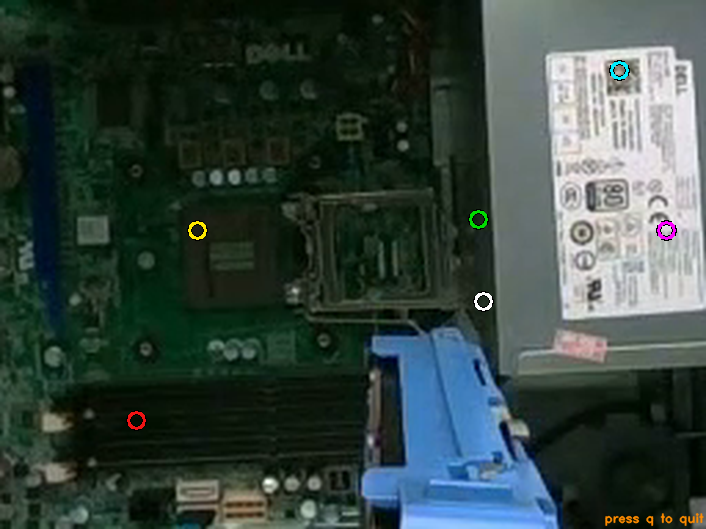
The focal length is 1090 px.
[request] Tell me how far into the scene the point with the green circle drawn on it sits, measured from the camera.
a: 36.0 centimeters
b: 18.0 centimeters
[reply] a
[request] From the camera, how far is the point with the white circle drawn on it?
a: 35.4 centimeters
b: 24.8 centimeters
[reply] a
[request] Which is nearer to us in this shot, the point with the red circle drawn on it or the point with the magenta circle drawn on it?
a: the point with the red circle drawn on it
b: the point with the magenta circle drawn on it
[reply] b
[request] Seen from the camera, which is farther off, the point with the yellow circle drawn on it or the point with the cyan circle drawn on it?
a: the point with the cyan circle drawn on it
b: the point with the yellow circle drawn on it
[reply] b
